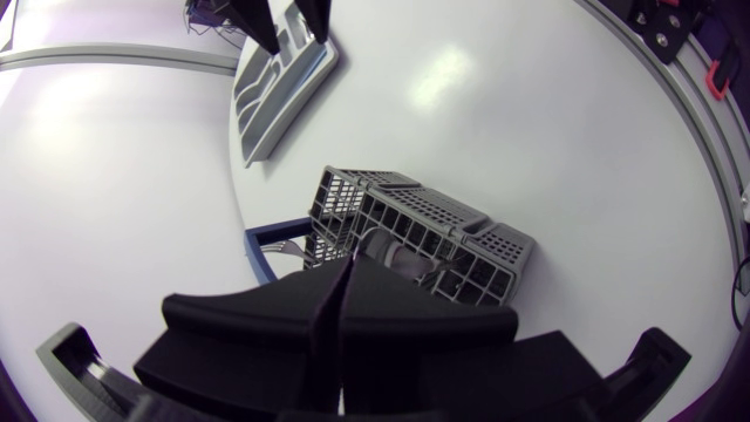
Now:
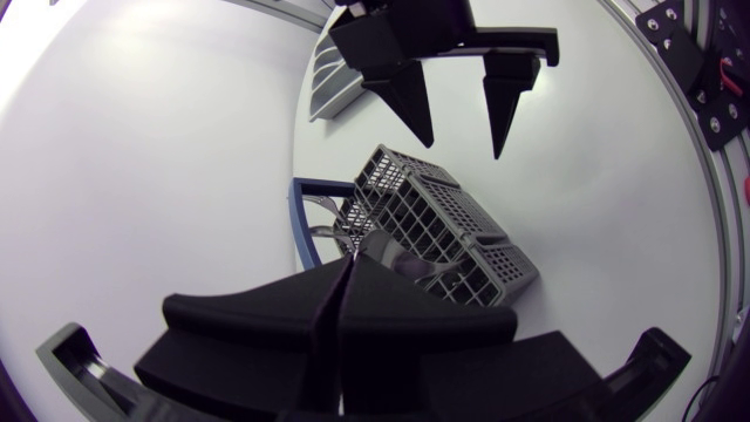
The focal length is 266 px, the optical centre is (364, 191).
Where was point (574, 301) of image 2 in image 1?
[579, 255]
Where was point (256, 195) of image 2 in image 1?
[214, 258]
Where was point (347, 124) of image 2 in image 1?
[284, 161]
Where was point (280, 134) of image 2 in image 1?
[220, 188]
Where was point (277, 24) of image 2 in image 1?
[190, 77]
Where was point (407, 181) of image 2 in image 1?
[367, 195]
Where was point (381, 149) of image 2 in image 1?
[329, 171]
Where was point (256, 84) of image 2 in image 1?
[183, 144]
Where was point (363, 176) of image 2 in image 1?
[317, 206]
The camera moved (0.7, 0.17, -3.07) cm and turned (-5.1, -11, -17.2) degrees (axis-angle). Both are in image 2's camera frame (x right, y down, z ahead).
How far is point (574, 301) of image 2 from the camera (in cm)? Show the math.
Same point in image 1: (579, 255)
Lens distortion: too large to triangulate
Depth by eye ≈ 19.9 cm
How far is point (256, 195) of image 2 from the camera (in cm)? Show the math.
Same point in image 1: (214, 258)
Lens distortion: too large to triangulate
Depth by eye ≈ 76.7 cm
